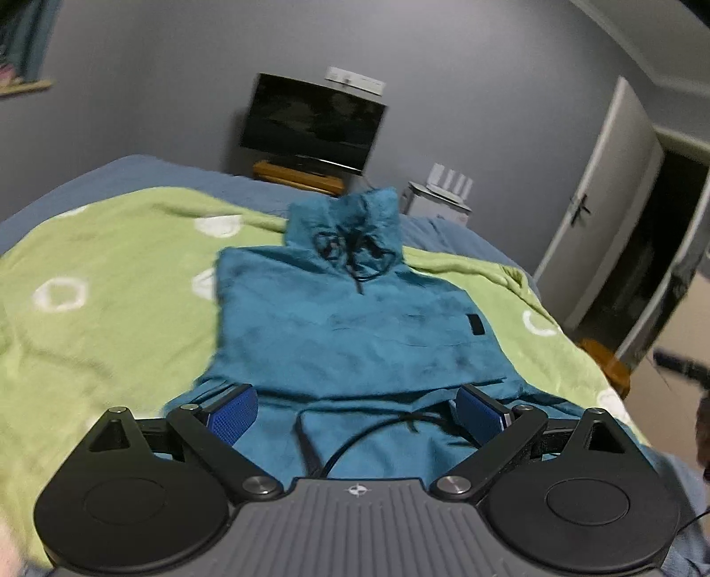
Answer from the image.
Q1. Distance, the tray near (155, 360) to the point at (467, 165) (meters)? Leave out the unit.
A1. tray not found

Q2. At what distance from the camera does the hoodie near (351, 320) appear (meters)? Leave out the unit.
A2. 0.641

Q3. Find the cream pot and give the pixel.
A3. not in frame

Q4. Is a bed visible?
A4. yes

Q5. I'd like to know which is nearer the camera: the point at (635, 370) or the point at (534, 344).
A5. point at (534, 344)

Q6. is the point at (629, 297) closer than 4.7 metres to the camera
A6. yes

